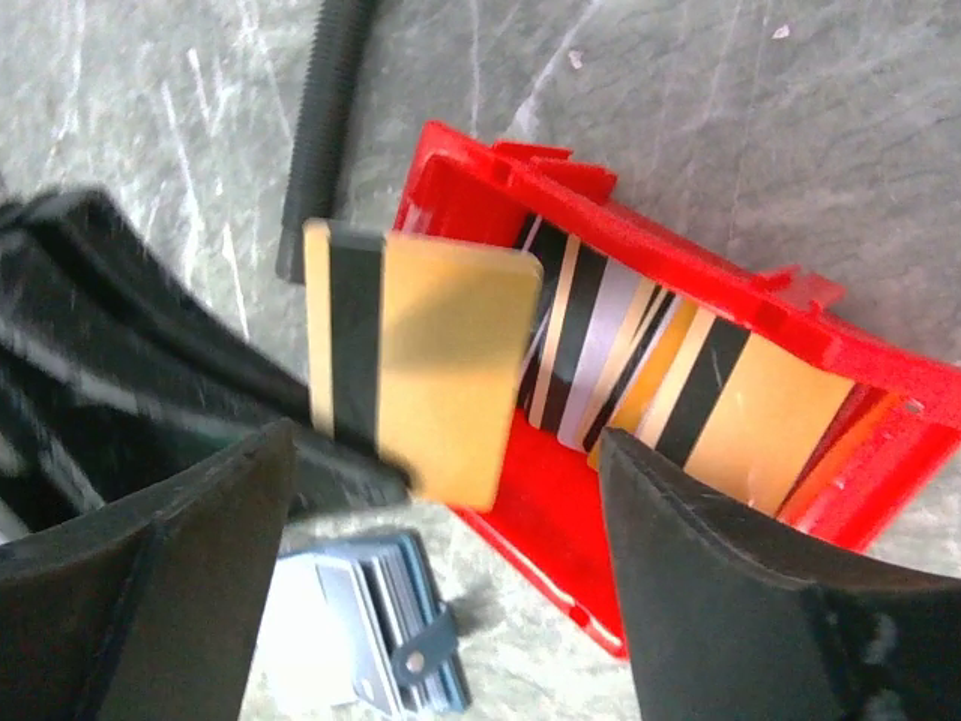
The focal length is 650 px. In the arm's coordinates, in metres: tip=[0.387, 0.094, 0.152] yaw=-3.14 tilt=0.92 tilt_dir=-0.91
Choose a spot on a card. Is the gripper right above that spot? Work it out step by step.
Card: pixel (419, 301)
Spot straight below the gripper: (516, 412)
Error right in the image ≈ -0.011 m
Error up in the image ≈ 0.030 m
Image right, in the arm's axes = (cos(yaw), sin(yaw)) = (cos(-3.14), sin(-3.14)) = (-1.000, -0.002)
Image up, in the arm's axes = (-sin(yaw), cos(yaw)) = (0.002, -1.000)
Move = error right * image right + error up * image up = -0.011 * (-1.000, -0.002) + 0.030 * (0.002, -1.000) = (0.011, -0.030) m
Target = tip + move = (0.387, 0.094) + (0.011, -0.030) = (0.398, 0.064) m
Length of the move = sqrt(0.011^2 + (-0.030)^2) = 0.032 m
Lined up (within 0.02 m)? 0.032 >= 0.02, so no
